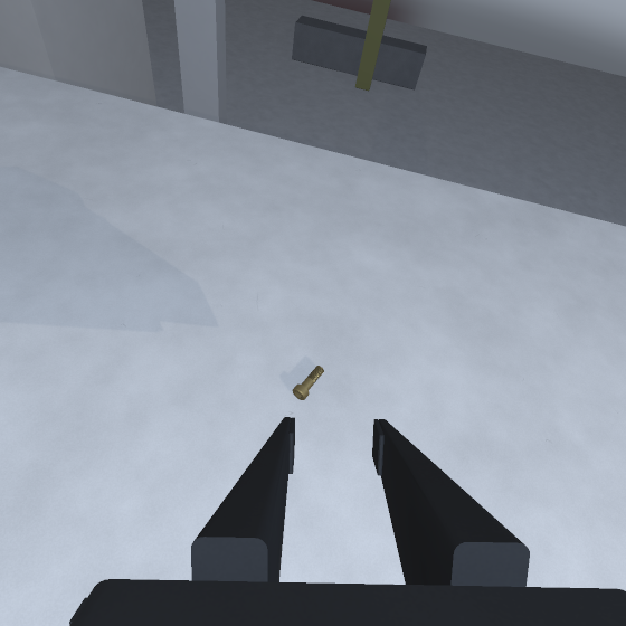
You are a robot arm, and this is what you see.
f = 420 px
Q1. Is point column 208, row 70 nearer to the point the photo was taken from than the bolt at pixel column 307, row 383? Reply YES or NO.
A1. NO

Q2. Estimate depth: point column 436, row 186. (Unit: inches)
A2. I'd estimate 16.5 in.

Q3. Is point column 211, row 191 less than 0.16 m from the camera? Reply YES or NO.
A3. NO

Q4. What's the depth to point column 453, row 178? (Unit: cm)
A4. The camera is 226.6 cm from point column 453, row 178.

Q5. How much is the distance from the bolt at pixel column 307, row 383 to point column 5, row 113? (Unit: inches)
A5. Just about 15.4 in.

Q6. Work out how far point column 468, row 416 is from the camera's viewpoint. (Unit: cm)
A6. Approximately 25.9 cm.

